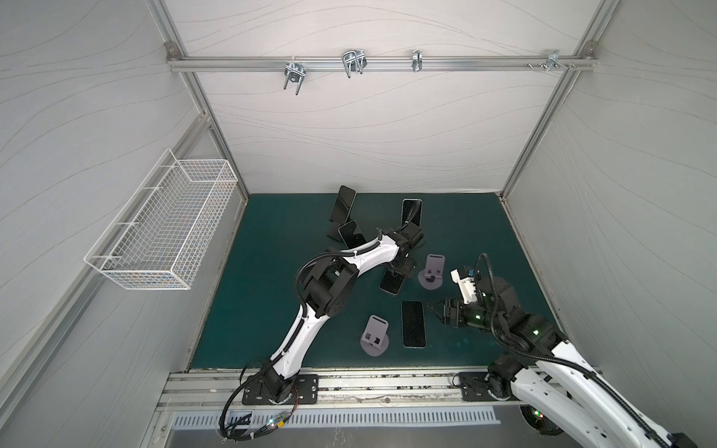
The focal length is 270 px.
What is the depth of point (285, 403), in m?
0.725
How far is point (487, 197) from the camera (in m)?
1.259
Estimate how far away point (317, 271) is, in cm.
59.9
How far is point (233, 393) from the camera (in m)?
0.669
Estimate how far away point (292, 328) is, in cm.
63.0
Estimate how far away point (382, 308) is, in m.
0.904
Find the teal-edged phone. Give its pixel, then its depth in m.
(412, 338), 0.827 m
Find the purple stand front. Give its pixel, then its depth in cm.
(375, 341), 78.3 cm
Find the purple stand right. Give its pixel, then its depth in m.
(431, 277), 0.918 m
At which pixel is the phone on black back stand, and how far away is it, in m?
(343, 201), 1.387 m
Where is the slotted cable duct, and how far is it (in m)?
(475, 413), 0.725 m
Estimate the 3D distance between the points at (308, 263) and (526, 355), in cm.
45.8
